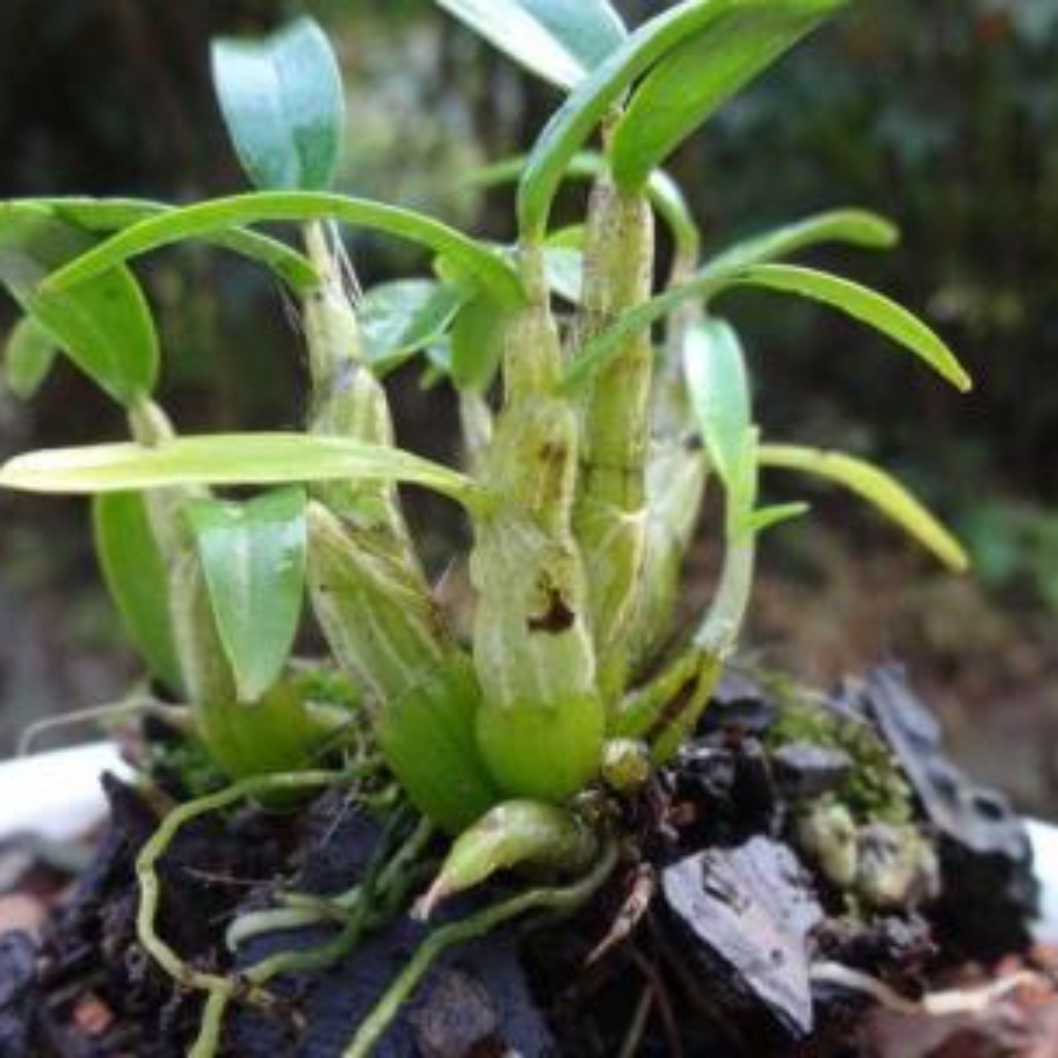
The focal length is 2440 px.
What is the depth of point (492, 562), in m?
0.229
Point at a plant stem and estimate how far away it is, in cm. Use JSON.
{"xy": [534, 575], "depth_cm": 22.7}
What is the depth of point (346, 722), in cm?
26.6
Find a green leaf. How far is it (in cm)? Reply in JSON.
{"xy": [227, 464], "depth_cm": 21.2}
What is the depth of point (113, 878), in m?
0.273
